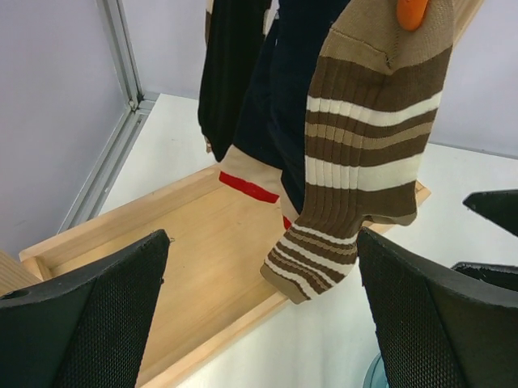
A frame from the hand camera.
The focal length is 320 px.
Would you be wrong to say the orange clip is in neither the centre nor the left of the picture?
no
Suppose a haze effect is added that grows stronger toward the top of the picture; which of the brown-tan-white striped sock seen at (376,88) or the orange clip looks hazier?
the orange clip
